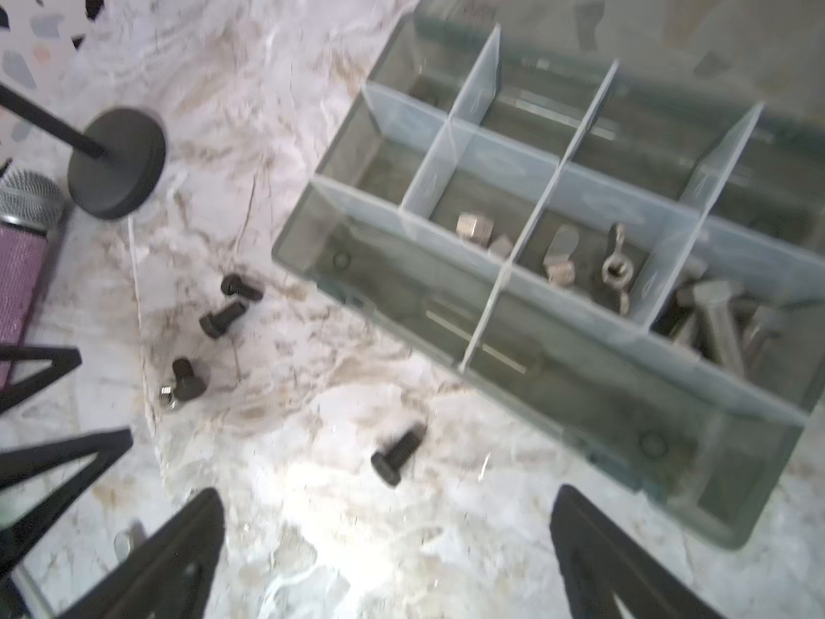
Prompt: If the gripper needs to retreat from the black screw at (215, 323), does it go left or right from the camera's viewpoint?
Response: right

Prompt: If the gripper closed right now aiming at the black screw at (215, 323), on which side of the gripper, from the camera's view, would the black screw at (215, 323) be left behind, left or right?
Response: left

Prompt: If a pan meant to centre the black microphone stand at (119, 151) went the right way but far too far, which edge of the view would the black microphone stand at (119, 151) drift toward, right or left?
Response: right

